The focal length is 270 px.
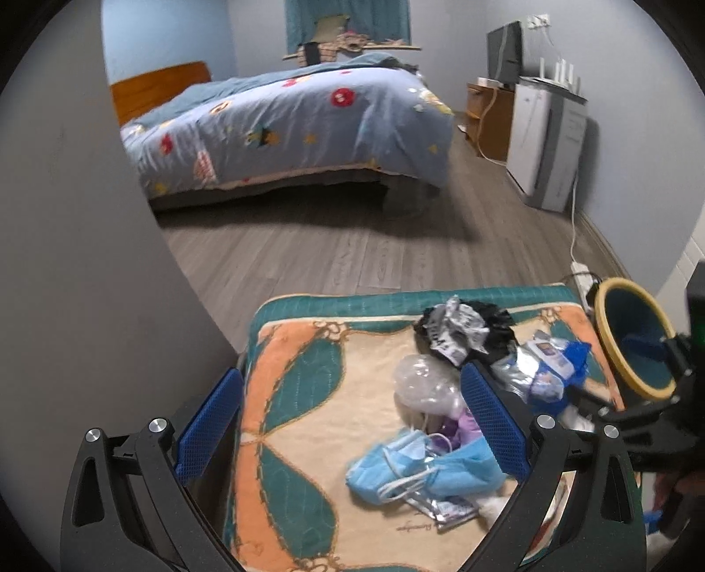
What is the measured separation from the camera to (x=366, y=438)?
0.261 m

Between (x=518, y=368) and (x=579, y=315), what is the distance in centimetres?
23.4

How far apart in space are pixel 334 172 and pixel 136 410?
878 mm

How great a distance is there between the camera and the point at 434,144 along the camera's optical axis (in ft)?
2.355

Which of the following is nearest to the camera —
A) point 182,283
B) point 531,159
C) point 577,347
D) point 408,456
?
point 408,456

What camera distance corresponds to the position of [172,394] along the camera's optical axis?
313mm

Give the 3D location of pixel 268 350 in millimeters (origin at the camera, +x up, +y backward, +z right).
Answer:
(-78, -336, -110)

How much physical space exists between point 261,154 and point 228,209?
0.382 metres

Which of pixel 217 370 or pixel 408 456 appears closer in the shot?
pixel 408 456

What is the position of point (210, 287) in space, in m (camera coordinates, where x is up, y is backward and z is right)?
(0.008, -0.783, -0.456)

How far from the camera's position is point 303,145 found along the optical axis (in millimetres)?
816

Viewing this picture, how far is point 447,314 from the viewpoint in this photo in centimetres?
27.5

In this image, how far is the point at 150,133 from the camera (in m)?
0.950

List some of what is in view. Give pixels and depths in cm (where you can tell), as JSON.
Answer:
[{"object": "white appliance", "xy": [547, 145], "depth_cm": 80.4}, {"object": "patterned mat", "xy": [300, 396], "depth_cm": 29.9}, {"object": "yellow-rimmed bin", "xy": [635, 339]}, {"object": "blue wet-wipe pack", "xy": [547, 365], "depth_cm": 20.4}, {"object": "wooden floor", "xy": [353, 255], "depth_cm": 83.5}, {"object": "black bag", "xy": [467, 330], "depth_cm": 26.4}]

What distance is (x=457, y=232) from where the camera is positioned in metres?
0.896

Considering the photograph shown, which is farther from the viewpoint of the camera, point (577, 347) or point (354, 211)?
point (354, 211)

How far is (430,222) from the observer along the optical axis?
3.082 feet

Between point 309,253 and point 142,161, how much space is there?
3.504 ft
